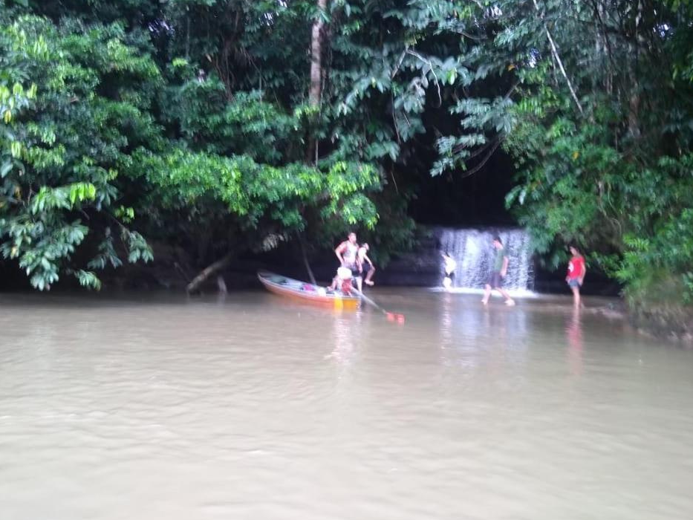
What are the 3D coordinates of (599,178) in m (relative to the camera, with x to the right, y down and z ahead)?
(5.44, -1.75, 13.02)

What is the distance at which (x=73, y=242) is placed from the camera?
11303mm

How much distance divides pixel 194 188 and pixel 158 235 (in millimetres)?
3148

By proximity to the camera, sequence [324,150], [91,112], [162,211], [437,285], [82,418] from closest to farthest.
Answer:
1. [82,418]
2. [91,112]
3. [162,211]
4. [324,150]
5. [437,285]

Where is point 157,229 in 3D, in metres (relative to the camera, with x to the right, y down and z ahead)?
(-4.44, -0.73, 14.50)

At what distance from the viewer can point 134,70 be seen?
12.6 m

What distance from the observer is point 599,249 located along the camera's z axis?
1475cm

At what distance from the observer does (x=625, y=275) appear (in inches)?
440

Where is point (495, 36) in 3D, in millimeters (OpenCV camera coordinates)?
(3665, -5525, 14910)

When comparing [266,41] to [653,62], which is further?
[266,41]

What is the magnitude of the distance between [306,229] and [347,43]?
4752 millimetres

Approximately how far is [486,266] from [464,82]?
6730 mm

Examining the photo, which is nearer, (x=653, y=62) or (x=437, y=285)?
(x=653, y=62)

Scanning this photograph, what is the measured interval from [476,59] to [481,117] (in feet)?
4.76

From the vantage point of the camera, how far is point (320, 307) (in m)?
13.1

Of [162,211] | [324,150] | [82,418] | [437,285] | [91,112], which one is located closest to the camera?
[82,418]

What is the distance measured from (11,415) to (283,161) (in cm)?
1090

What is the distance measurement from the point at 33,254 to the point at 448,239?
1255cm

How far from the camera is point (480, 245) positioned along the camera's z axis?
19.3 metres

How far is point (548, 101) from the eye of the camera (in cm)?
1388

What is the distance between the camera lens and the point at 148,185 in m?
12.8

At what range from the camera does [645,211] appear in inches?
442

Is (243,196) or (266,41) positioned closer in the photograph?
(243,196)
